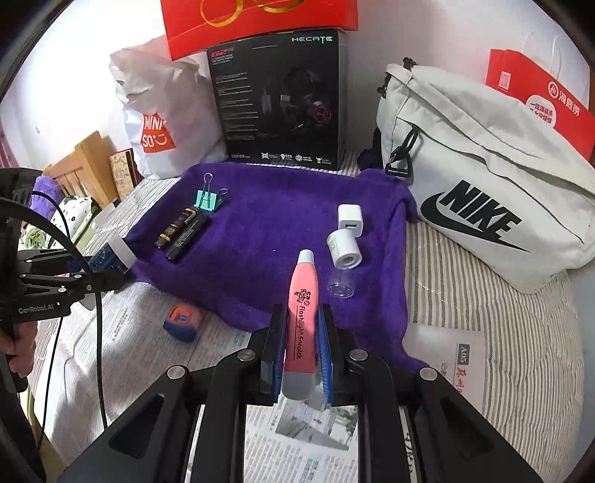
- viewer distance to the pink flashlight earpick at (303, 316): 11.6 cm.
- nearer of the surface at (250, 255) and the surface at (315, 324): The surface at (315, 324).
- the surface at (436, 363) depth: 16.1 cm.
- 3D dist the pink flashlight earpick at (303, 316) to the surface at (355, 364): 4.7 cm.
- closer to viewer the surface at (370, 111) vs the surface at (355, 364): The surface at (355, 364).
